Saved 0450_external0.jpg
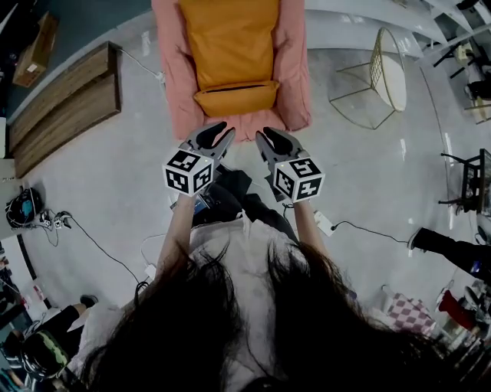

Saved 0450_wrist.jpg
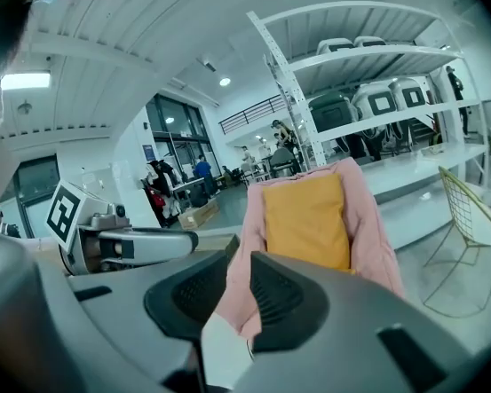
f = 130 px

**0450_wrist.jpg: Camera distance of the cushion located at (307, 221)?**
0.52 m

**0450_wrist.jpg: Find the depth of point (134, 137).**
2.38 m

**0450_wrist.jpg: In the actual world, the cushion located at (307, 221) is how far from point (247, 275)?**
0.33 m

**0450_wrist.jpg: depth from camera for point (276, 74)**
0.97 m

